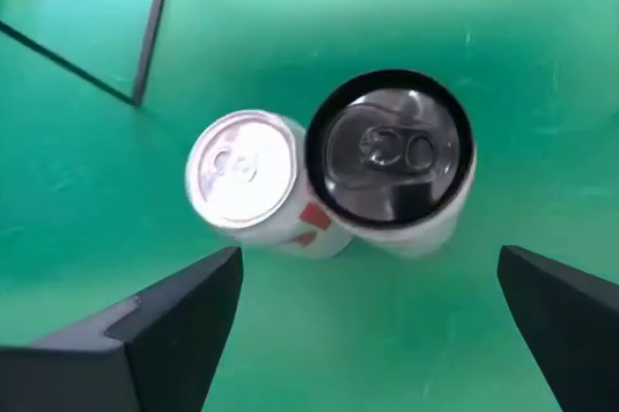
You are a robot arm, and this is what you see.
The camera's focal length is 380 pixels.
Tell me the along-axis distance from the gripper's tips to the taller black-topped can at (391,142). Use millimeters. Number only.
29

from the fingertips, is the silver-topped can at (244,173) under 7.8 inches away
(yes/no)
Yes

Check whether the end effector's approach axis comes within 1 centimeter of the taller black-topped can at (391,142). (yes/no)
No

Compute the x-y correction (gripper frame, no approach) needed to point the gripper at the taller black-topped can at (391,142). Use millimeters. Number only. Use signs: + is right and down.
[6, -30]

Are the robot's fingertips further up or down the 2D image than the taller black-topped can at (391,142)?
Down

